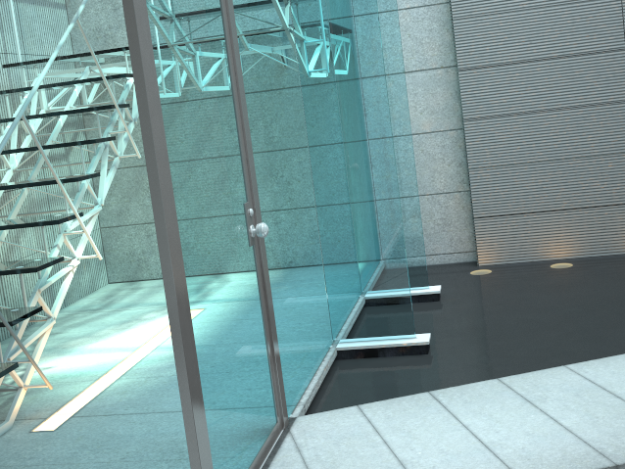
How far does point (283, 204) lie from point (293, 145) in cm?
36

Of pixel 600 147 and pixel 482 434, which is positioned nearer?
pixel 482 434

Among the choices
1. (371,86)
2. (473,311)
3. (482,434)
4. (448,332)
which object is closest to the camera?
(482,434)

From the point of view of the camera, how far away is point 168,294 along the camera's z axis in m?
2.15

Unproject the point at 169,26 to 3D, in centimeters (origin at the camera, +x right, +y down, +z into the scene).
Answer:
(-38, -55, 229)

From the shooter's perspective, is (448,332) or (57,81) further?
(57,81)

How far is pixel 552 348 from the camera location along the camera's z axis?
12.2 feet

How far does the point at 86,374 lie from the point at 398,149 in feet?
6.54

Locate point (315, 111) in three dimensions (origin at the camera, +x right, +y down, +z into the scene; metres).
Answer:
(0.02, -0.55, 3.82)

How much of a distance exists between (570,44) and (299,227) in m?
2.55

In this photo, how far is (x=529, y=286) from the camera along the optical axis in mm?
4840

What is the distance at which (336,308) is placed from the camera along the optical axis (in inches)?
156

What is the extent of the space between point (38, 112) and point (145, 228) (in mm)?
1118

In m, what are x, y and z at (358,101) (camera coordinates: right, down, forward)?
(0.20, -0.58, 3.77)

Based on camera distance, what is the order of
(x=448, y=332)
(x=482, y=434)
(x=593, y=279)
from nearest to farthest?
1. (x=482, y=434)
2. (x=448, y=332)
3. (x=593, y=279)

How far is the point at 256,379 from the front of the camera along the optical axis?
2779 mm

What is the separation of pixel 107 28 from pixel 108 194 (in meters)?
1.15

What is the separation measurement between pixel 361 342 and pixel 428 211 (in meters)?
1.93

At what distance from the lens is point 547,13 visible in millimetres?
5174

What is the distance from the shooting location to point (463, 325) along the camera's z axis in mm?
4234

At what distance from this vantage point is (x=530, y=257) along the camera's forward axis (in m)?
5.44

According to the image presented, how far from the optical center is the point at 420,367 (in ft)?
12.1

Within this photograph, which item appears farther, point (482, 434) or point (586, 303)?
point (586, 303)
